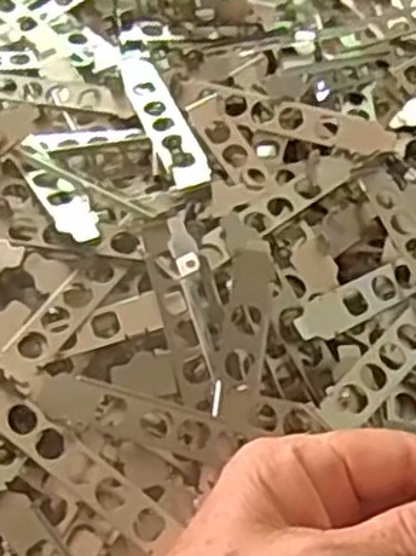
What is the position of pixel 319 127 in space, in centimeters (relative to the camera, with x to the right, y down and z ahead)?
(5.7, -7.6, 44.1)

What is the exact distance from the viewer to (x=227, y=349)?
1.186ft

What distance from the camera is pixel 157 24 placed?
0.52 m

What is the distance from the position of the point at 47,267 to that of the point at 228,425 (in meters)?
0.11

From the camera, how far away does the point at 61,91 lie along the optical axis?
461 millimetres

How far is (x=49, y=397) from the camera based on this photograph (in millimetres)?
352

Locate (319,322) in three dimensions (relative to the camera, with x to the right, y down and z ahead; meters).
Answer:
(0.048, 0.019, 0.369)

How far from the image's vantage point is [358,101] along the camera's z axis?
475mm

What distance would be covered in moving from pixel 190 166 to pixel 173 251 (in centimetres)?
5.2

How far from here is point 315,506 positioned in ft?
0.90

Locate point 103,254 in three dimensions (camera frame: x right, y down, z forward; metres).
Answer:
(-0.047, -0.010, 0.387)

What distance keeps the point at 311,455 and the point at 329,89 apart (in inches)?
10.19

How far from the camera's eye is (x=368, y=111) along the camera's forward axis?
0.47 meters

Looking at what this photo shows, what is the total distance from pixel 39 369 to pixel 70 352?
0.057 feet

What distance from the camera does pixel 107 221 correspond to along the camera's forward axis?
0.39 meters

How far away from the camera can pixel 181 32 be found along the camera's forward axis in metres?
0.53

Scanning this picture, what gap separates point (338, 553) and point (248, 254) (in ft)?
0.49

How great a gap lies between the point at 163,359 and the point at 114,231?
68 mm
